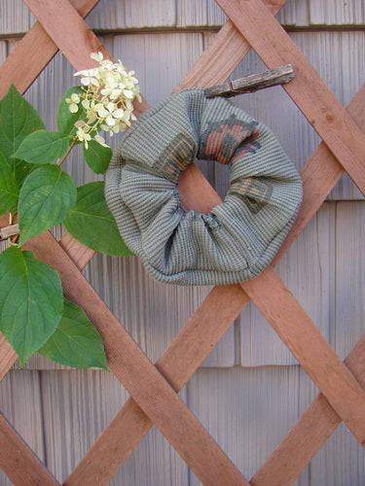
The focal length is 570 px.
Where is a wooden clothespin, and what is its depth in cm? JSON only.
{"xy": [252, 83], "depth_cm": 47.3}
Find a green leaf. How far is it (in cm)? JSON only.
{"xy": [45, 200], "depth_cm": 44.0}
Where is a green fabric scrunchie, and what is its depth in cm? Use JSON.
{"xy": [230, 220], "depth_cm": 45.7}
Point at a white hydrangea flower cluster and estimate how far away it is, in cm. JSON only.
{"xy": [104, 99], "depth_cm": 43.4}
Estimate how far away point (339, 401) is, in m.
0.507
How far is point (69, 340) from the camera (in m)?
0.490
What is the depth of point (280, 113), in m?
0.541
